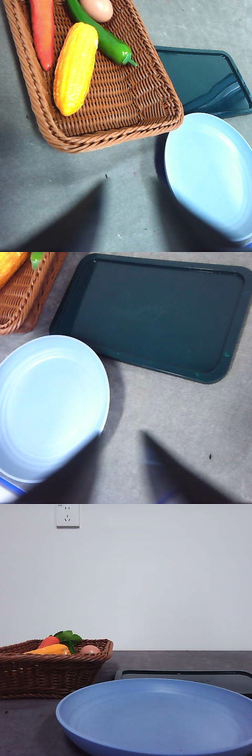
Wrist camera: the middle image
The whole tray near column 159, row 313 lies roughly 24.3 cm from the fingertips.
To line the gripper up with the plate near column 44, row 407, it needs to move 10.9 cm to the left.
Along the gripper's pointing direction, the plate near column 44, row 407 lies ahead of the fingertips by 20.3 cm.
